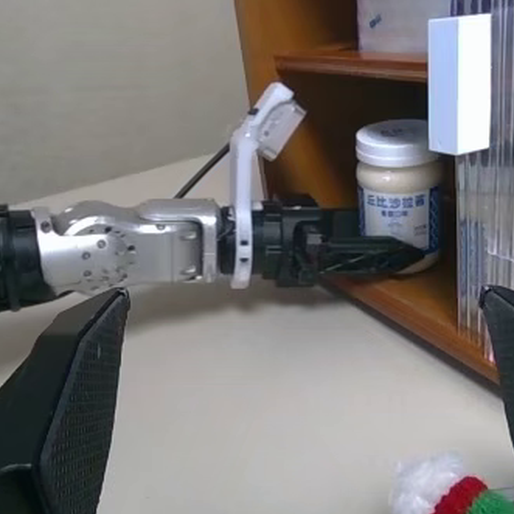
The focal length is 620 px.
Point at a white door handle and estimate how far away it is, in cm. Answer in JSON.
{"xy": [461, 83], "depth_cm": 26.0}
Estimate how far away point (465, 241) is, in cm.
31.1
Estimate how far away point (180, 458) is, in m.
0.322
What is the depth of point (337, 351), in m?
0.387
